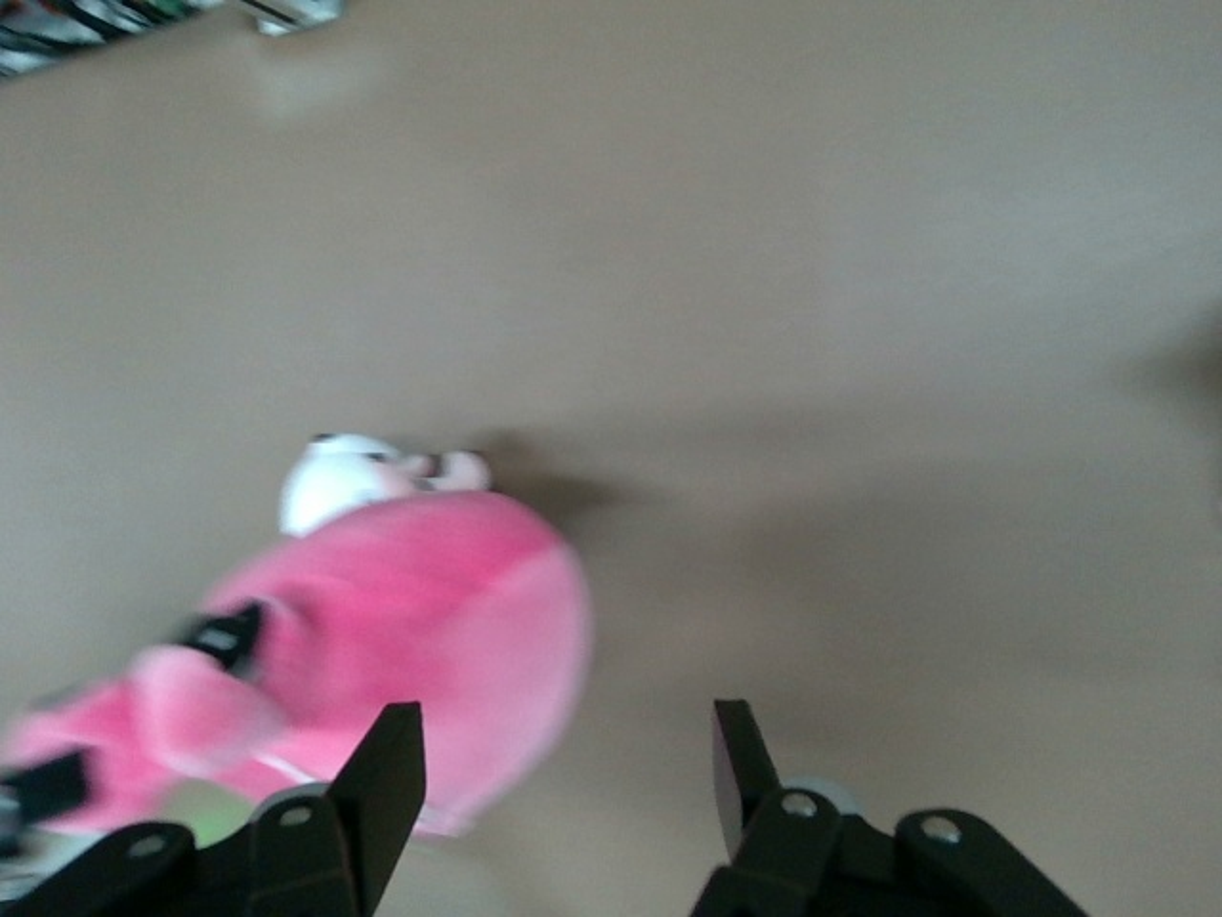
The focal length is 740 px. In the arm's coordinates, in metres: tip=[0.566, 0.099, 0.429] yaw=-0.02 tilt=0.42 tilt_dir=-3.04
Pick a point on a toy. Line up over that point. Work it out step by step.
Toy: at (401, 639)
Going straight down, the gripper lands at: (828, 450)
Offset right in the picture ≈ -0.097 m
Offset up in the picture ≈ -0.018 m
Picture right, in the arm's axes = (cos(yaw), sin(yaw)) = (cos(-0.02), sin(-0.02)) = (1.000, -0.020)
Picture up, in the arm's axes = (-sin(yaw), cos(yaw)) = (0.020, 1.000)
Move = offset right × picture right + offset up × picture up = -0.097 × (1.000, -0.020) + (-0.018) × (0.020, 1.000) = (-0.097, -0.016) m
New position = tip + move = (0.566, 0.099) + (-0.097, -0.016) = (0.469, 0.083) m
Length of the move = √((-0.097)² + (-0.016)²) = 0.098 m
Lined up to begin with (within 0.02 m)? 0.098 ≥ 0.02, so no
